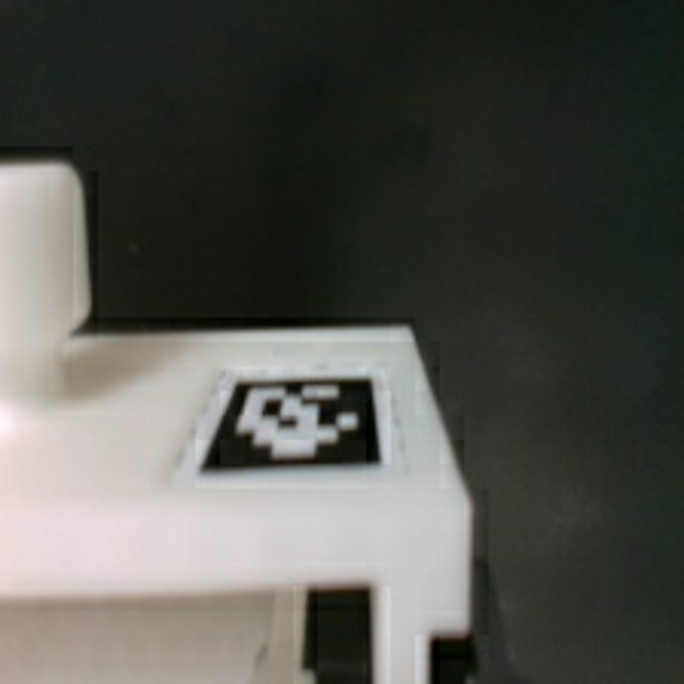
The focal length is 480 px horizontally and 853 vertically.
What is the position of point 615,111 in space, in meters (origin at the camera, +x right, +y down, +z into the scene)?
(0.069, -0.032, 0.124)

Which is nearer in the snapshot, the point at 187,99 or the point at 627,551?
the point at 187,99

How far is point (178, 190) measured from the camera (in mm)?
126

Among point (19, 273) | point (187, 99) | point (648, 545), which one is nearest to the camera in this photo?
point (19, 273)

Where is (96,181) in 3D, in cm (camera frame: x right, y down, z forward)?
(-6.5, -2.3, 12.5)

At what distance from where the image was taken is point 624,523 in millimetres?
146

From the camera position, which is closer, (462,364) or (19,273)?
(19,273)

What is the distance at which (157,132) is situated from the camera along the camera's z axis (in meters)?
0.123

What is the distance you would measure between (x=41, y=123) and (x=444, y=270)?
10.6cm

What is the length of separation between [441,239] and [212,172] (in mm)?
61

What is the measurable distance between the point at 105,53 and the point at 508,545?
0.442 ft

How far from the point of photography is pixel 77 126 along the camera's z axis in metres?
0.122

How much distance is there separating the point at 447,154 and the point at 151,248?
0.079m

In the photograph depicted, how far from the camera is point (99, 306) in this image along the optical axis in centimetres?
13.1

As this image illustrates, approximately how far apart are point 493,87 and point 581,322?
4.5 cm

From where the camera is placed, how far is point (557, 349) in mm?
136

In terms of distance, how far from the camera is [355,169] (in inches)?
4.94

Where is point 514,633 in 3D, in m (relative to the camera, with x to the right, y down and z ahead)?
(0.053, 0.053, 0.153)

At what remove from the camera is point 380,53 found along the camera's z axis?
0.120 meters

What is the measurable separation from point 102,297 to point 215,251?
32 mm

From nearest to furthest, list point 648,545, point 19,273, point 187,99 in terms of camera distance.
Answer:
1. point 19,273
2. point 187,99
3. point 648,545

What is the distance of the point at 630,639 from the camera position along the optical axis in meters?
0.154
